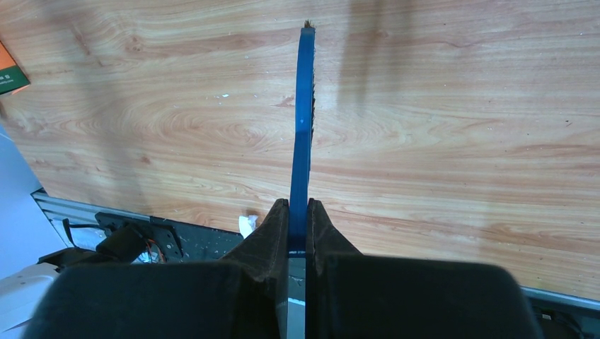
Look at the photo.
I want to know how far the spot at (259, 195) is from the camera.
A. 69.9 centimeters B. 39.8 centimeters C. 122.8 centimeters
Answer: B.
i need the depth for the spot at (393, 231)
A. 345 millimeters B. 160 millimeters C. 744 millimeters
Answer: A.
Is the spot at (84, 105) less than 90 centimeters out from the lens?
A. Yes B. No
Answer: A.
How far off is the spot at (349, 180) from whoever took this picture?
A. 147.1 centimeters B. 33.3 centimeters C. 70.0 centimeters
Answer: B.
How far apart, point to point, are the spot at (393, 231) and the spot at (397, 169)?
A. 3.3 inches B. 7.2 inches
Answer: A.
